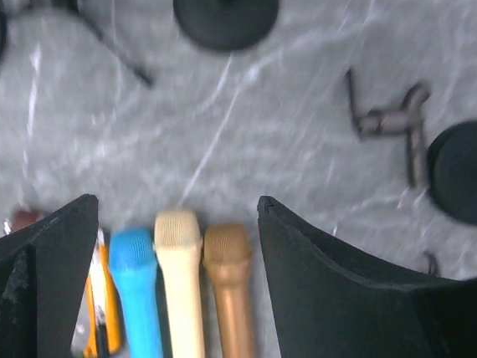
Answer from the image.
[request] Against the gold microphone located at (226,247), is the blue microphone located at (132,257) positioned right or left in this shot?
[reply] Left.
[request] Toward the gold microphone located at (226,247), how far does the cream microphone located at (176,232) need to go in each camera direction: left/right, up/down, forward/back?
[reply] 4.6 cm right, then 1.4 cm down, then 0.3 cm back.
